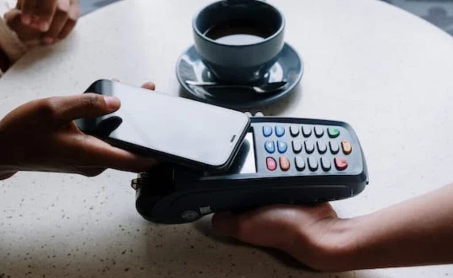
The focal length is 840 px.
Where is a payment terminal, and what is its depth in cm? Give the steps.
Location: (260, 172)
Endpoints: (135, 202), (362, 151)
Apparent size = √((362 − 135)² + (202 − 151)²) = 233 px
Real size ≈ 19.0 cm
Depth = focal length × real size ÷ apparent size = 840 × 19.0 ÷ 233 = 68.5 cm
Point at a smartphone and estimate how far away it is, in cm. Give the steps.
Location: (168, 127)
Endpoints: (77, 120), (240, 143)
Apparent size = √((240 − 77)² + (143 − 120)²) = 165 px
Real size ≈ 13.8 cm
Depth = focal length × real size ÷ apparent size = 840 × 13.8 ÷ 165 = 70.3 cm
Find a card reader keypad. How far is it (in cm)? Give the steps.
Location: (305, 148)
Endpoints: (256, 145), (360, 153)
Apparent size = √((360 − 256)² + (153 − 145)²) = 104 px
Real size ≈ 8.7 cm
Depth = focal length × real size ÷ apparent size = 840 × 8.7 ÷ 104 = 70.3 cm
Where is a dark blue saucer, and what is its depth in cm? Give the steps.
Location: (239, 97)
Endpoints: (178, 81), (301, 77)
Apparent size = √((301 − 178)² + (81 − 77)²) = 123 px
Real size ≈ 12.3 cm
Depth = focal length × real size ÷ apparent size = 840 × 12.3 ÷ 123 = 84.0 cm
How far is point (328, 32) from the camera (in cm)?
90.9
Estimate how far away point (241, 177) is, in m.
0.677
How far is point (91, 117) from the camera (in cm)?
69.2
